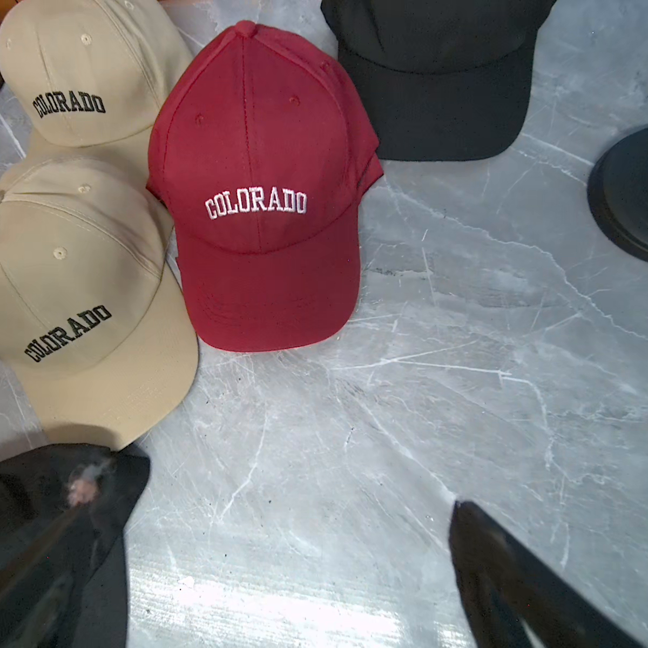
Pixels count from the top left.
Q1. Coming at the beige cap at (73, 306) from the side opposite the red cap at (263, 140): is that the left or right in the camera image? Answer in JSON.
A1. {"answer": "left"}

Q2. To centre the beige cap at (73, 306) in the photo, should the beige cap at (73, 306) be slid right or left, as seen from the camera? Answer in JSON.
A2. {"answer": "right"}

